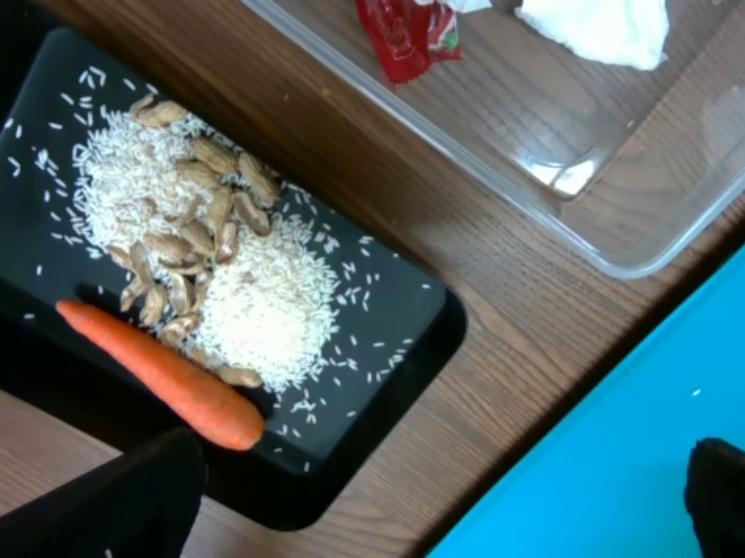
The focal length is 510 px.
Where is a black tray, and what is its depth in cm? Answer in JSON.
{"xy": [18, 57], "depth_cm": 24.9}
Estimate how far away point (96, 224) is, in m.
0.28
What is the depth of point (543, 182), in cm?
28.4
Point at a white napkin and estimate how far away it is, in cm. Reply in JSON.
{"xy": [610, 25], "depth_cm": 24.7}
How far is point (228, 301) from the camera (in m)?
0.29
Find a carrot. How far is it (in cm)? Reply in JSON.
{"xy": [220, 414], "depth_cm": 29.7}
